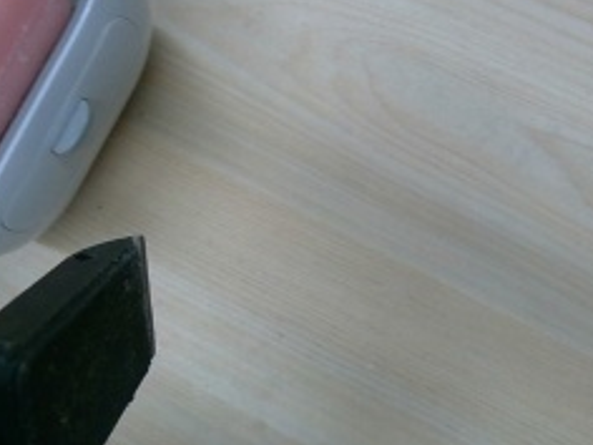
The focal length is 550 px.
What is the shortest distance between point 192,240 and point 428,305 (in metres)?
0.099

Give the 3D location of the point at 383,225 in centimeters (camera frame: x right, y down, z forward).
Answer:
(3.5, 0.1, 21.5)

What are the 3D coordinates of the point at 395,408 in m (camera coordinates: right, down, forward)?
(0.039, 0.072, 0.209)

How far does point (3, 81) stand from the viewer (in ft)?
0.604

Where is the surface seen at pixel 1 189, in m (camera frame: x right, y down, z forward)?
(-0.096, -0.011, 0.185)

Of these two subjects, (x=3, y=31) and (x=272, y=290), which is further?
(x=272, y=290)

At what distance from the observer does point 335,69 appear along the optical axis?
0.732ft

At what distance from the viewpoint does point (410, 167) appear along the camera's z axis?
0.705 ft

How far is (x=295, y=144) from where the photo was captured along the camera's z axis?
0.223 m

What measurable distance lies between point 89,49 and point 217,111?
5.7cm

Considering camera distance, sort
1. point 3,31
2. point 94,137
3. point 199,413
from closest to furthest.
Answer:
point 3,31 → point 94,137 → point 199,413

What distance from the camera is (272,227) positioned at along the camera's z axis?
22.2 cm

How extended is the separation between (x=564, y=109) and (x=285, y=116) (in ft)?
0.363

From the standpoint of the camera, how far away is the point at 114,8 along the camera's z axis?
0.630 ft

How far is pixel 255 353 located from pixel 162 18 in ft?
0.479

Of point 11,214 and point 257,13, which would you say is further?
point 257,13

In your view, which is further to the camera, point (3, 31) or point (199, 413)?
point (199, 413)

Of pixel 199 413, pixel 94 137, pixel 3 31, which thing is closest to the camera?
pixel 3 31

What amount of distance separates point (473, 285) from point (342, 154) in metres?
0.073

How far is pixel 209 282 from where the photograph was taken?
0.738 ft

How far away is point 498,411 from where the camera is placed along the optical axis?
20.2cm

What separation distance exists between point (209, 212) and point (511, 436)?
14.7 cm

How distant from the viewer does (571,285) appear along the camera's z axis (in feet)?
0.658
